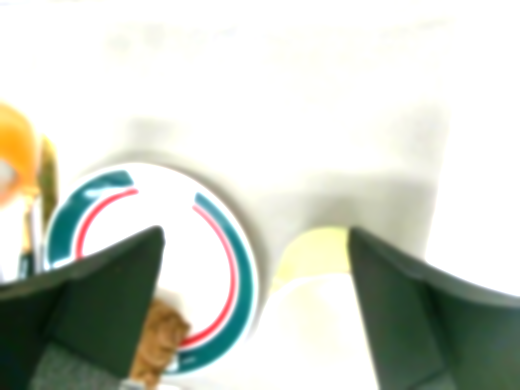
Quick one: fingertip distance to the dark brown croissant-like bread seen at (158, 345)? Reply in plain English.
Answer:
The gap is 0.160 meters.
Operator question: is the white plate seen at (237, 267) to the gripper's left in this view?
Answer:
Yes.
